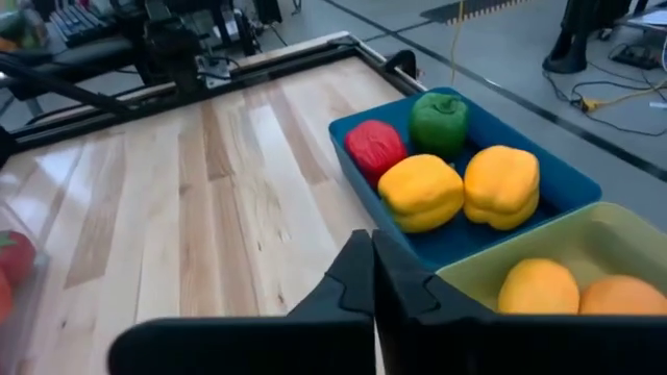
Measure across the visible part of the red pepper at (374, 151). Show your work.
Actual size ≈ 6.1 cm
Edge pixels: (356, 163), (399, 135)
Apparent size = √((399 - 356)² + (163 - 135)²) = 51 px
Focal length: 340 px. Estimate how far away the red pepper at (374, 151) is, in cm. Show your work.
Distance from the camera = focal length · actual size / apparent size = 340 · 6.1 / 51 = 40.7 cm
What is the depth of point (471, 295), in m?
0.297
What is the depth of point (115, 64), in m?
0.891
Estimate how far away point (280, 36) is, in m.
3.333
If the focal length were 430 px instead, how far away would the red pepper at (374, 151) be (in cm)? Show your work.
Distance from the camera = focal length · actual size / apparent size = 430 · 6.1 / 51 = 51.4 cm
